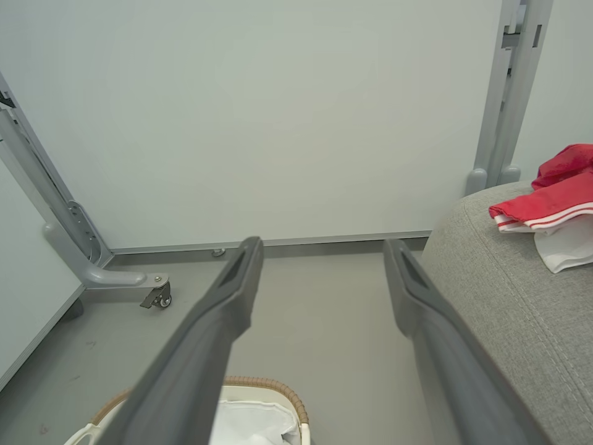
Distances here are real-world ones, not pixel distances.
measured distance pixel x=286, y=89 to pixel x=375, y=224 = 37.0 cm
farther item, pixel x=506, y=144 vs pixel x=570, y=23 = Pixel x=506, y=144
depth to pixel x=31, y=172 = 64.2 cm
depth to pixel x=375, y=224 = 73.1 cm
pixel x=363, y=335 observed depth = 60.5 cm
camera depth of pixel x=509, y=150 = 59.2 cm
